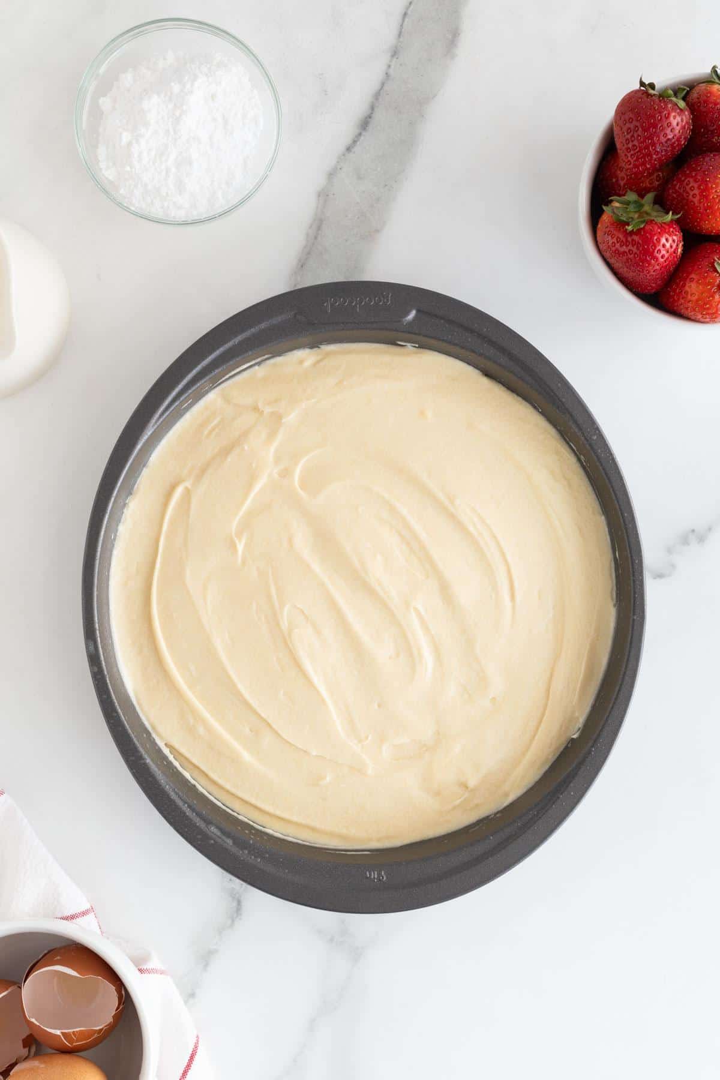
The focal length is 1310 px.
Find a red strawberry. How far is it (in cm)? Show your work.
Location: (639, 242)
Endpoints: (622, 199), (657, 288)
Size in pixels = sqrt((657 - 622)^2 + (288 - 199)^2) = 96 px
Actual size: about 4.1 cm
Distance from the camera = focal length * actual size / size in pixels = 1310 * 4.1 / 96 = 55.9 cm
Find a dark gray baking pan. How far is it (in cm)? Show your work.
Location: (423, 857)
Endpoints: (350, 282), (375, 908)
Size in pixels = sqrt((375 - 350)^2 + (908 - 282)^2) = 626 px
Actual size: about 27.7 cm
Distance from the camera = focal length * actual size / size in pixels = 1310 * 27.7 / 626 = 58.0 cm
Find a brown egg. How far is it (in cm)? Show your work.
Location: (71, 999)
Endpoints: (70, 945), (72, 1050)
Size in pixels = sqrt((72 - 70)^2 + (1050 - 945)^2) = 105 px
Actual size: about 4.3 cm
Distance from the camera = focal length * actual size / size in pixels = 1310 * 4.3 / 105 = 53.6 cm
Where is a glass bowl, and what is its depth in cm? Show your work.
Location: (155, 47)
Endpoints: (81, 81), (279, 118)
Size in pixels = sqrt((279 - 81)^2 + (118 - 81)^2) = 201 px
Actual size: about 9.4 cm
Distance from the camera = focal length * actual size / size in pixels = 1310 * 9.4 / 201 = 61.3 cm
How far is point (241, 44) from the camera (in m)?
0.605
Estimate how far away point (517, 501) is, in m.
0.587
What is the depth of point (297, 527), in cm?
58.8
